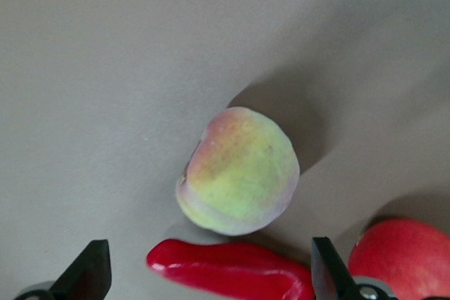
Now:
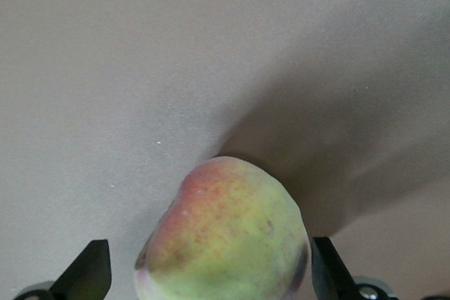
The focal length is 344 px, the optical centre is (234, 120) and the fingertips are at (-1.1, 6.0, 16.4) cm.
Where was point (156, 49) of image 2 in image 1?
[177, 30]
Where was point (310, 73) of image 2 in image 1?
[295, 42]
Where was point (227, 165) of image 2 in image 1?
[238, 112]
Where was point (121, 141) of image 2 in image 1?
[152, 103]
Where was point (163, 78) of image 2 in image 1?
[183, 52]
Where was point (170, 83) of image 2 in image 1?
[189, 56]
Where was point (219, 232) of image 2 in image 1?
[237, 153]
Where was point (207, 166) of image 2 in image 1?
[224, 113]
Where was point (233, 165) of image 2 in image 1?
[242, 111]
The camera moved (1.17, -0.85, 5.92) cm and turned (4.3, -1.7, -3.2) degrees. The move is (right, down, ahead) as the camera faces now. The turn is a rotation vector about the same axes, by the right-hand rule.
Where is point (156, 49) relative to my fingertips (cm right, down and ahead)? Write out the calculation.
Same point in image 1: (177, 30)
Lens distortion: small
Corrected for the turn = (177, 30) rotated by (-4.3, 1.7, 3.2) degrees = (193, 55)
Disparity in x = 193 − 156 = 37 px
Pixels from centre = 193 − 234 = -41 px
Depth = (focal length × move right − pixels from centre × move ahead) / disparity = (344 × 1.17 − (-41) × 5.92) / 37 = (402.48 − (-242.72)) / 37 = 645.2 / 37 = 17.4 cm
Right of the camera = (x − centre x) × depth / focal length = (156 − 234) × 17.4 / 344 = -3.9 cm
Down from the camera = (y − centre y) × depth / focal length = (49 − 120) × 17.4 / 344 = -3.6 cm
Offset = (right, down, depth) − fingertips = (-3.9, -3.6, 17.4) − (-1.1, 6.0, 16.4) = (-2.8, -9.6, 1.0) cm
Between the fingers? no
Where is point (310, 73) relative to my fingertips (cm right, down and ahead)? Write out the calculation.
Same point in image 1: (295, 42)
Lens distortion: small
Corrected for the turn = (295, 42) rotated by (-4.3, 1.7, 3.2) degrees = (308, 72)
Disparity in x = 308 − 310 = -2 px, too small to triangulate
Depth by eye ≈ 15.7 cm
Right of the camera = (x − centre x) × depth / focal length = (310 − 234) × 15.7 / 344 = 3.5 cm
Down from the camera = (y − centre y) × depth / focal length = (73 − 120) × 15.7 / 344 = -2.1 cm
Offset = (right, down, depth) − fingertips = (3.5, -2.1, 15.7) − (-1.1, 6.0, 16.4) = (4.6, -8.1, -0.7) cm
Between the fingers? no
